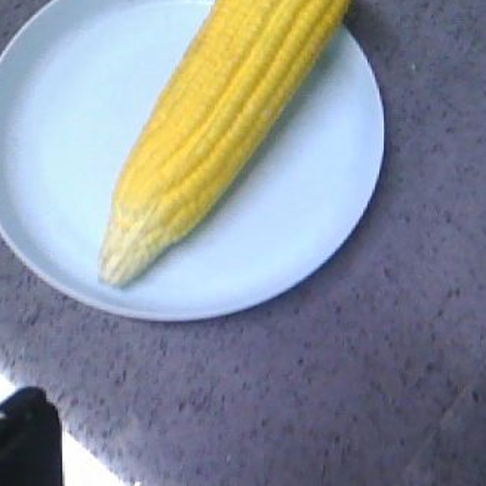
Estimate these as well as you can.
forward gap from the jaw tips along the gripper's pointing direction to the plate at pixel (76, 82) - 26.2 cm
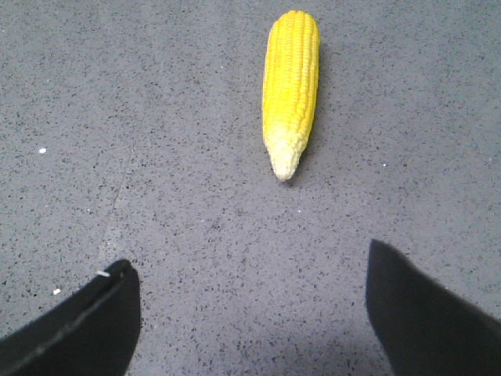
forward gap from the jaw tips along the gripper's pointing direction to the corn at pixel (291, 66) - 24.8 cm
